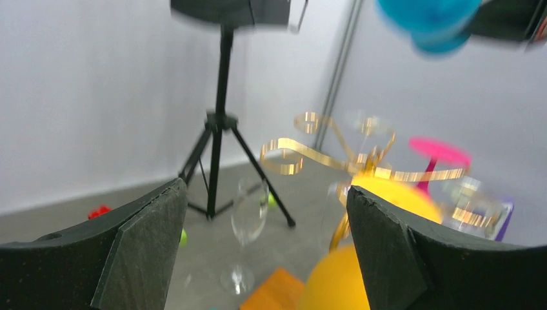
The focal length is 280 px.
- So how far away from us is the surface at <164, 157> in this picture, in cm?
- About 76.7 cm
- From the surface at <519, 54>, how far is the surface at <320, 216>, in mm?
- About 614 mm
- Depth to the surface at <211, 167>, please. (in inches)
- About 22.6 in
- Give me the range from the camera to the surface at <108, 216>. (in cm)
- About 9.4 cm
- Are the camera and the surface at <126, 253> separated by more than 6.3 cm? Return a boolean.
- True
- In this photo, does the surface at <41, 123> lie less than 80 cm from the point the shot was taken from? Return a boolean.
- True
